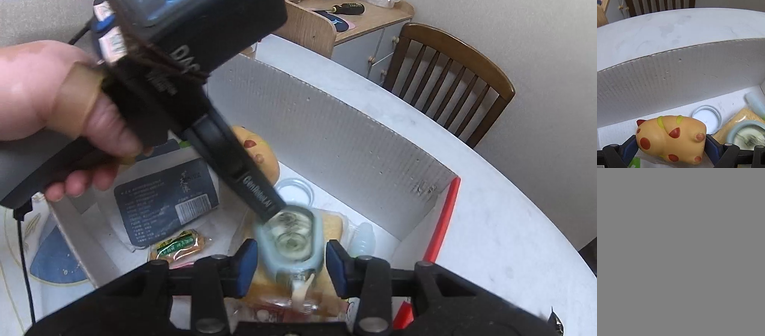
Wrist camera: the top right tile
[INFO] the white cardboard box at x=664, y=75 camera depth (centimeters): 13.8
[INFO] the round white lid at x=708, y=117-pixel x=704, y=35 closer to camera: round white lid at x=708, y=117
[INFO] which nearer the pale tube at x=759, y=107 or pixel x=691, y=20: pale tube at x=759, y=107
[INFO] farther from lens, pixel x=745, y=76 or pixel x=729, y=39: pixel x=729, y=39
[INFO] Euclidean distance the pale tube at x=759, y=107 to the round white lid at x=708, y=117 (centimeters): 8.0
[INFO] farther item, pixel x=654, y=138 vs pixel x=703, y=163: pixel x=703, y=163
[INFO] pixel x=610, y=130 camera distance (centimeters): 18.3
